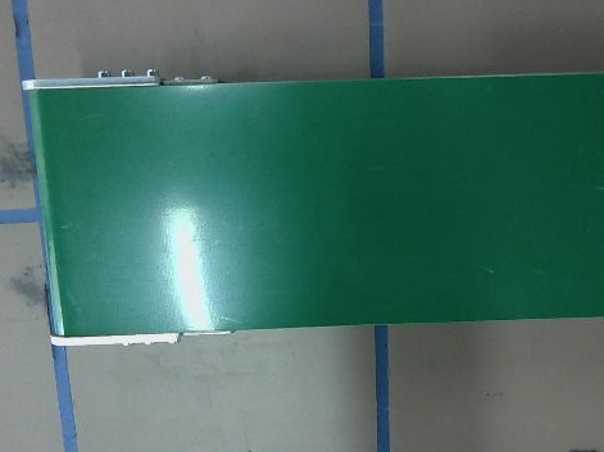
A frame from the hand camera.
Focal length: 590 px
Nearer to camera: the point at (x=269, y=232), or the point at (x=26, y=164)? The point at (x=269, y=232).
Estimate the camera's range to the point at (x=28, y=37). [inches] 16.8 inches.
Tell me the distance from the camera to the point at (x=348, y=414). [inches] 17.7 inches.
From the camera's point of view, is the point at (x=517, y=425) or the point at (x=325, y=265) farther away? The point at (x=517, y=425).
